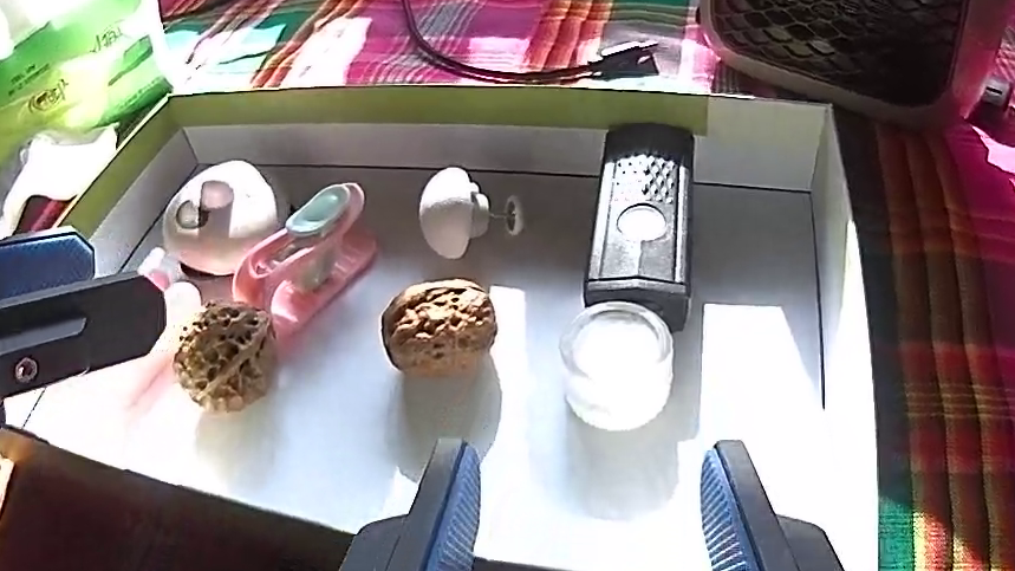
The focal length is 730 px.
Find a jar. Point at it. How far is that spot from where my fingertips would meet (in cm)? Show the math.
Where the fingertips would meet: at (587, 477), depth ~ 12.9 cm
Jar: at (619, 365), depth ~ 17.0 cm
Forward = object depth - fingertip depth = 17.0 - 12.9 = 4.1 cm
Right of the fingertips ~ 0.8 cm
Down from the fingertips ~ -1.6 cm
Distance = sqrt(forward**2 + right**2 + down**2) = sqrt(4.1**2 + 0.8**2 + (-1.6)**2) = 4.5 cm
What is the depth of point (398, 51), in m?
0.316
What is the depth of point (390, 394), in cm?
18.8
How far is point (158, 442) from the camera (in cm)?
18.0
